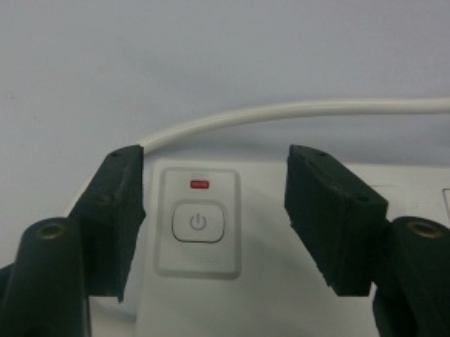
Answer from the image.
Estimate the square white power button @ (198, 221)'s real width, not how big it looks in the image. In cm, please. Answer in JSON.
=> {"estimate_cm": 1.7}
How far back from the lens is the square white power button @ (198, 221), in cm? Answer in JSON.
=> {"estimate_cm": 11.7}
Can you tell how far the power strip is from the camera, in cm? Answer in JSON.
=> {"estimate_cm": 11.1}
